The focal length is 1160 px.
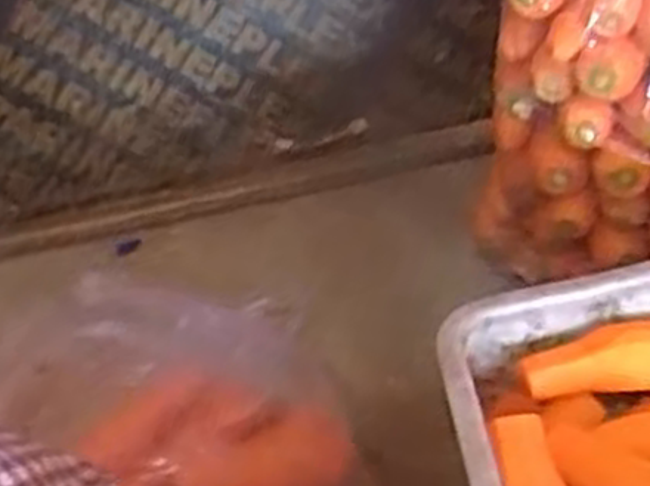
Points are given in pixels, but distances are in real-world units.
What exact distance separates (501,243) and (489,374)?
1.015 feet

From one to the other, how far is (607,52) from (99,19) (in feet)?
1.684

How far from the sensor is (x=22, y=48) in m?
1.103

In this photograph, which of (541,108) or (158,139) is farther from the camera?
(158,139)

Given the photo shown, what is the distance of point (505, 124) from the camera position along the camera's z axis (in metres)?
0.860

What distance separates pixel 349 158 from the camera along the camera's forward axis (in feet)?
3.754

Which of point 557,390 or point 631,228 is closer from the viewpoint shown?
point 557,390

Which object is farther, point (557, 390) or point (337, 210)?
point (337, 210)

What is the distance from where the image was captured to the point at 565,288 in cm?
64.0

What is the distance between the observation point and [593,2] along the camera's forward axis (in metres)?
0.756

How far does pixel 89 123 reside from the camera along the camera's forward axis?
113.1cm

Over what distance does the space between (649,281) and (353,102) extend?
541 millimetres

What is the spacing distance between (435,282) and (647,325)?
1.308 ft

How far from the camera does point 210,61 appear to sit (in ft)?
3.652

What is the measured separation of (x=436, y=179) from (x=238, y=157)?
192mm

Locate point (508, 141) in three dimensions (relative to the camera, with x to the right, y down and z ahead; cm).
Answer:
(13.9, -7.7, 86.8)

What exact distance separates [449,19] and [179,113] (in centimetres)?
27.2

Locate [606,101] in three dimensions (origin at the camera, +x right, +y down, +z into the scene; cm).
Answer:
(19.2, -9.7, 77.9)

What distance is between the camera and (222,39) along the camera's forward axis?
3.623ft

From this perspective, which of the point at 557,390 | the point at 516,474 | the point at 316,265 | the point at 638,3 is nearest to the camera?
the point at 516,474

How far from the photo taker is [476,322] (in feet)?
2.072

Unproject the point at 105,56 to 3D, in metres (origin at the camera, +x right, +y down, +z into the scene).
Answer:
(-0.200, -0.172, 1.105)

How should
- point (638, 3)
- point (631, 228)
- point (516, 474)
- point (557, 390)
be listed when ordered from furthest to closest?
point (631, 228), point (638, 3), point (557, 390), point (516, 474)
